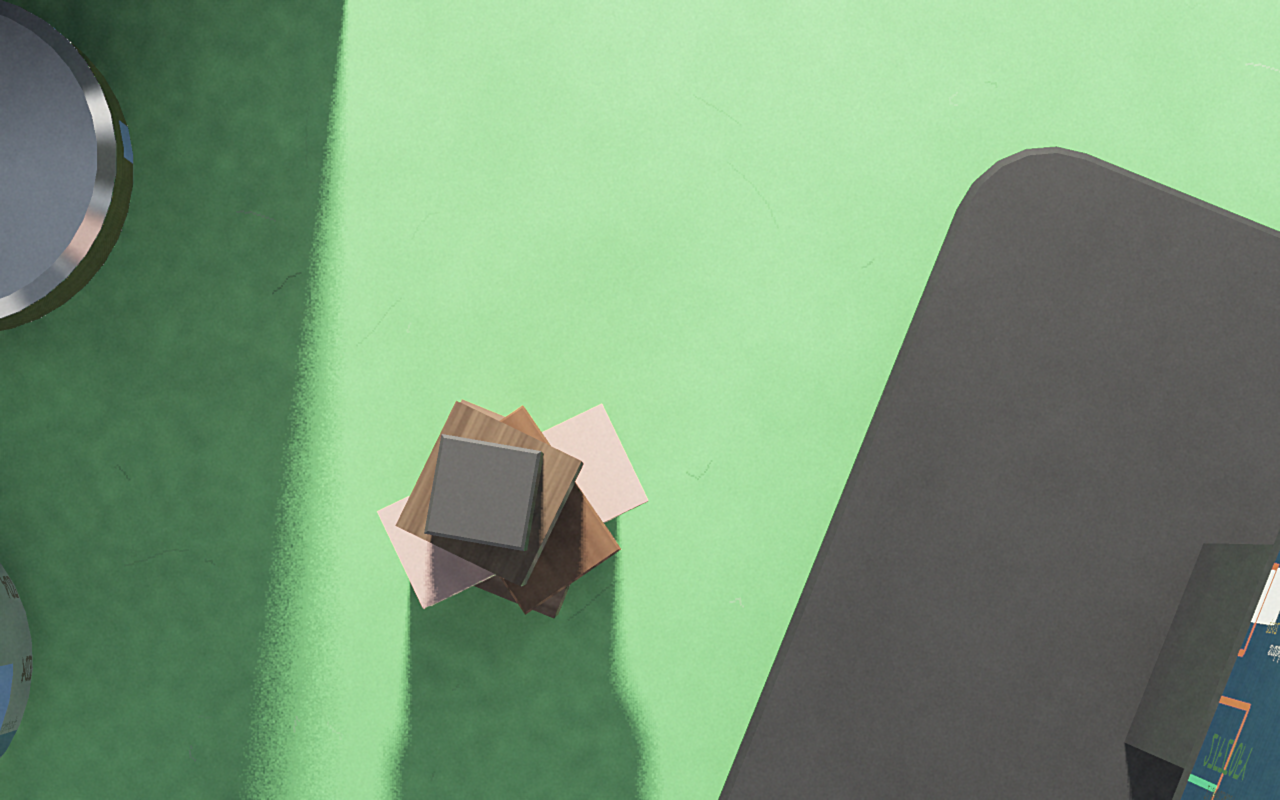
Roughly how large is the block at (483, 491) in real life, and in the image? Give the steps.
Actual size ≈ 2.2 cm
Opposite edges: (433, 483), (535, 501)
Apparent size = √((535 - 433)² + (501 - 483)²) = 104 px
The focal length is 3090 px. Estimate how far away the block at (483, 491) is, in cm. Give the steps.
Distance = focal length × actual size / apparent size = 3090 × 2.2 / 104 = 65.4 cm
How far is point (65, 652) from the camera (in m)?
0.803
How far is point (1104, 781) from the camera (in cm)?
79.2
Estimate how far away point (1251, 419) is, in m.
0.796
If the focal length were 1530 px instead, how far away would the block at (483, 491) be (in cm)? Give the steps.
Distance = focal length × actual size / apparent size = 1530 × 2.2 / 104 = 32.4 cm
